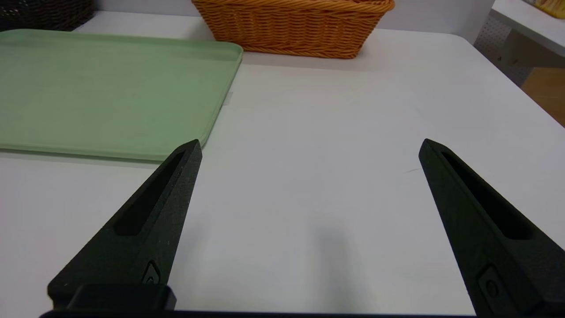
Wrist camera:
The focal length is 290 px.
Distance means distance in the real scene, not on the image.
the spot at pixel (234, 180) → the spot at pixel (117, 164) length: 11 cm.
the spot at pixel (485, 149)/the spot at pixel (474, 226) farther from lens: The spot at pixel (485, 149).
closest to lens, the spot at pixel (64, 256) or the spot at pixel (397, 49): The spot at pixel (64, 256).
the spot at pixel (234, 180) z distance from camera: 25 cm.
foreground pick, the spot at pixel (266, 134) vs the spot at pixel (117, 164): The spot at pixel (117, 164).
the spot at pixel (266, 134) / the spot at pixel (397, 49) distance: 33 cm.
